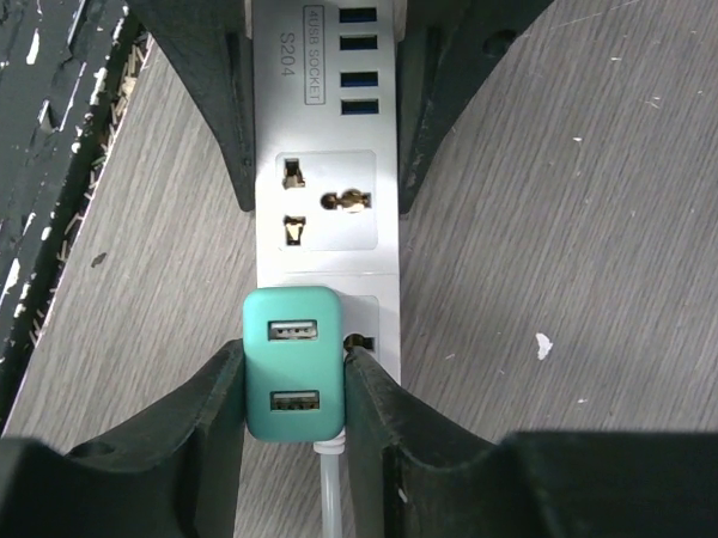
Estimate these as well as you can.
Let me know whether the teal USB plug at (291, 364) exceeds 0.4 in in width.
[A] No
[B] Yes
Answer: B
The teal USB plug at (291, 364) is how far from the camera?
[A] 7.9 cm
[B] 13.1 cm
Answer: B
